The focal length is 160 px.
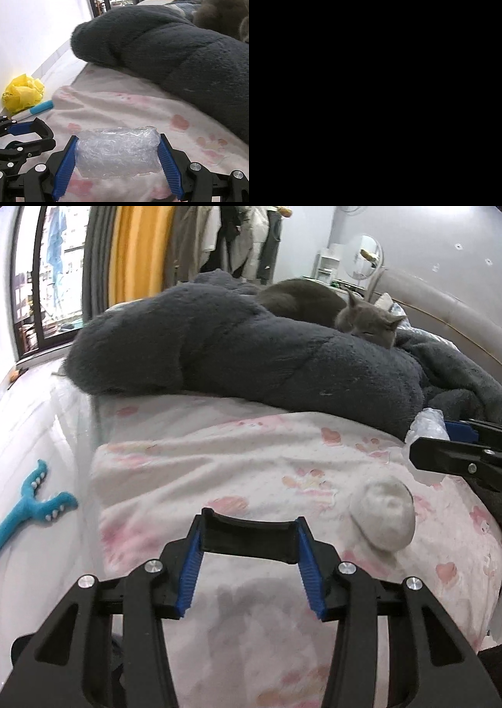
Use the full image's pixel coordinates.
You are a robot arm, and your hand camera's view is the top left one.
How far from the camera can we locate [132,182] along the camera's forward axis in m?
0.17

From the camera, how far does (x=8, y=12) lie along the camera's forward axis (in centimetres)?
79.6

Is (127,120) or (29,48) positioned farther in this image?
(29,48)

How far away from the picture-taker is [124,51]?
1.019 feet

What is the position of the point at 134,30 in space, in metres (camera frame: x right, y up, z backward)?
(0.020, 0.136, -0.279)

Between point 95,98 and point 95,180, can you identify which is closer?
point 95,180

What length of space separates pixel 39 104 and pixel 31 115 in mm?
95

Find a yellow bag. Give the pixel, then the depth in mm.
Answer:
(23, 93), 893 mm

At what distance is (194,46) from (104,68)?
0.723 ft

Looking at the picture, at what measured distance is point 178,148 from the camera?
0.20 meters

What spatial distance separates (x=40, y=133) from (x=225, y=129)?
278mm

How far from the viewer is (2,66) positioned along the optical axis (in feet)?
2.83

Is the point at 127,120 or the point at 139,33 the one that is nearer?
the point at 127,120

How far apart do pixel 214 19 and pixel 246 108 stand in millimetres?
233

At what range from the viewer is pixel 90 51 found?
0.33m

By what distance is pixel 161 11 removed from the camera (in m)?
0.28

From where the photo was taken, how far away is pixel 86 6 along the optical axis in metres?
1.88

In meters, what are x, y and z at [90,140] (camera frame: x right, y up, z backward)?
(-0.023, -0.027, -0.103)
